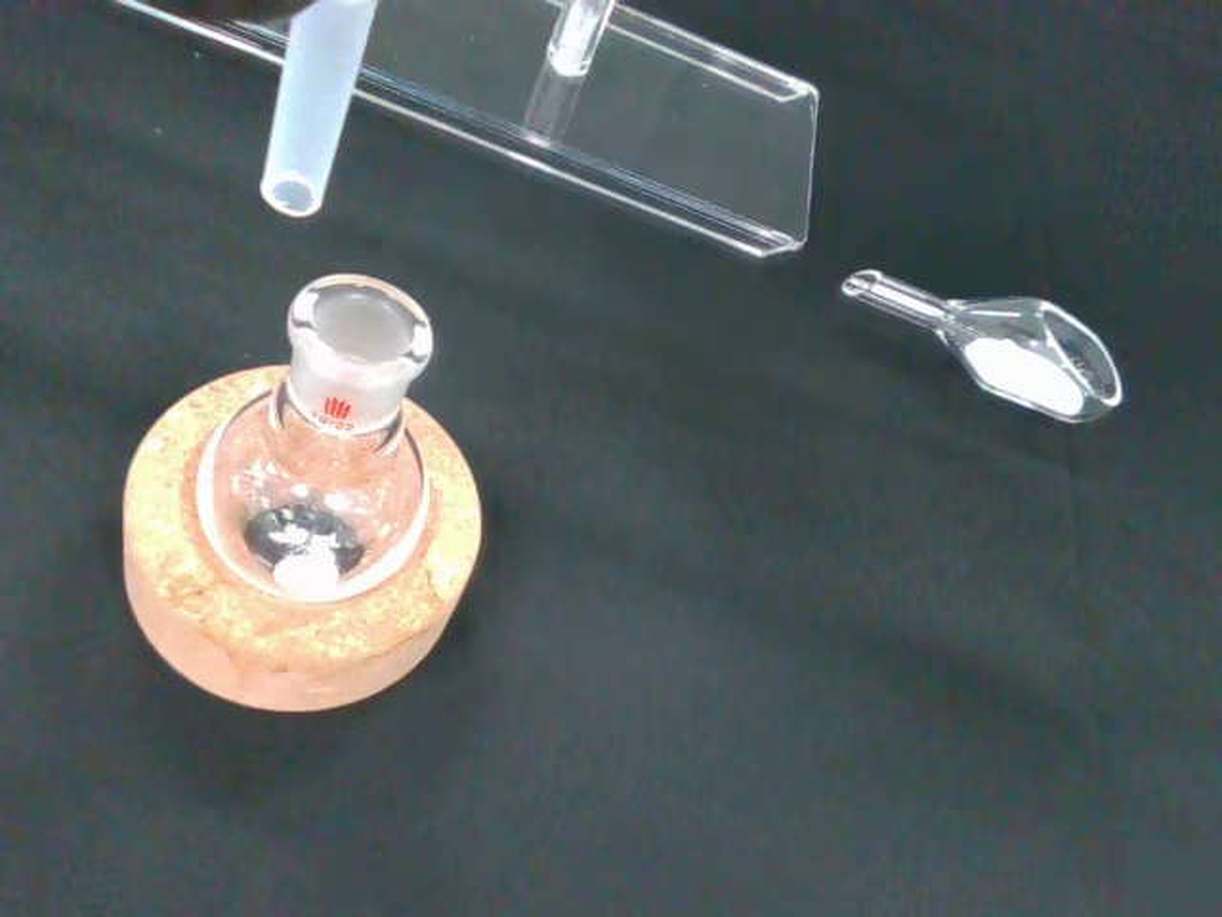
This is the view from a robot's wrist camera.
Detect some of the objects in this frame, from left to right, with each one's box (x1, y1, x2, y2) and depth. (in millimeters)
clear acrylic stand: [115, 0, 819, 258], 426 mm
glass round-bottom flask: [197, 275, 432, 604], 246 mm
glass weighing funnel: [840, 269, 1123, 424], 415 mm

